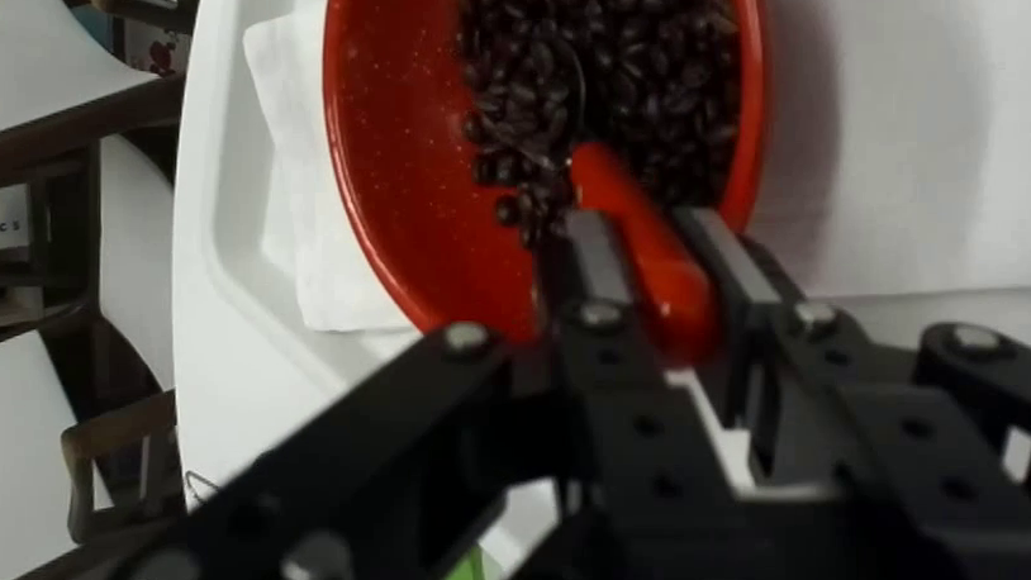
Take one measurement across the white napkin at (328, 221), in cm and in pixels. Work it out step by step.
Real span ≈ 13.7 cm
Endpoints: (274, 19), (358, 330)
Span in pixels = √((358 − 274)² + (330 − 19)²) = 322 px
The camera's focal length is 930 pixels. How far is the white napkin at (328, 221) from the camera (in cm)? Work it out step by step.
Depth = focal length × real span / span in pixels = 930 × 13.7 / 322 = 39.6 cm
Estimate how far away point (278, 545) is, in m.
0.087
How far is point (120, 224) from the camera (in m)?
1.360
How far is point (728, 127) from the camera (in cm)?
23.9
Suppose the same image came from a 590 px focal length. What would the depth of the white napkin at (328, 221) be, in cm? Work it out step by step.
Depth = focal length × real span / span in pixels = 590 × 13.7 / 322 = 25.1 cm
